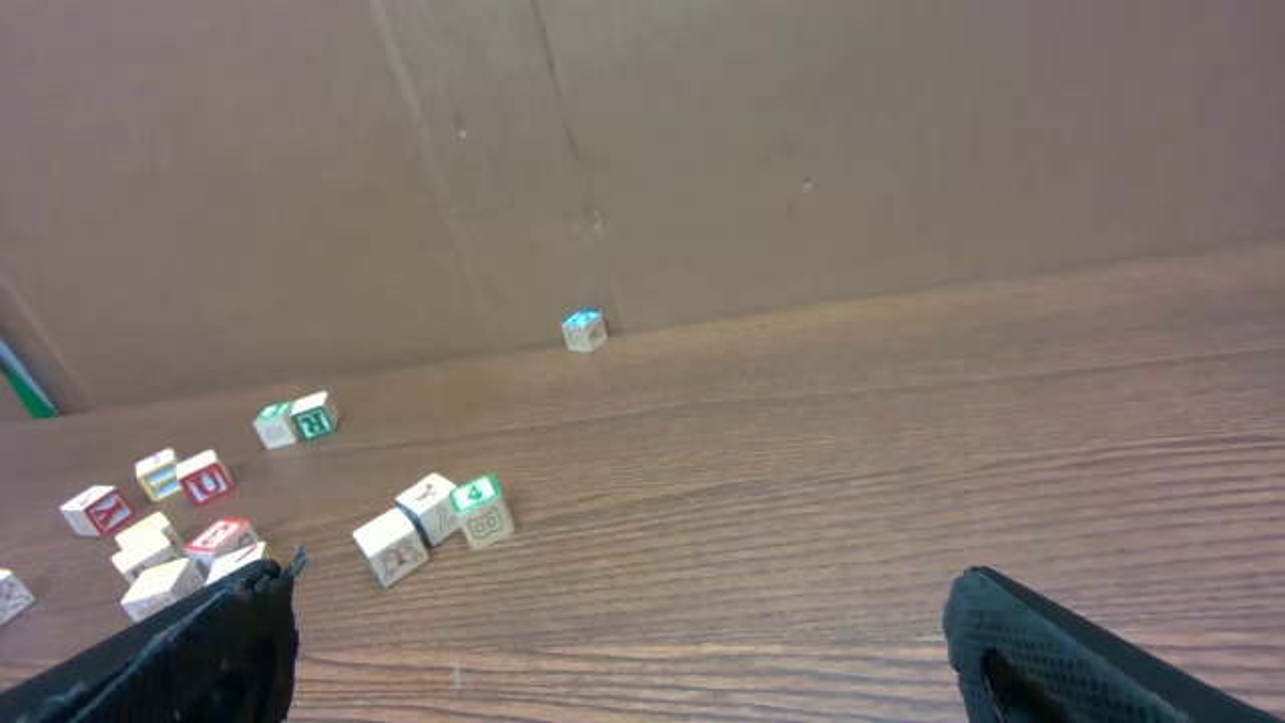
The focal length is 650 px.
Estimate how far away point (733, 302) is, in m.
0.621
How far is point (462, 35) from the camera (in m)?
0.553
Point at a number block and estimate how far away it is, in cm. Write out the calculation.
Location: (478, 505)
Endpoints: (471, 483), (495, 540)
Span in pixels = sqrt((495 - 471)^2 + (540 - 483)^2) = 62 px
True span: about 3.9 cm
Distance = focal length * true span / span in pixels = 650 * 3.9 / 62 = 40.9 cm
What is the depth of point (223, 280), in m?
0.732
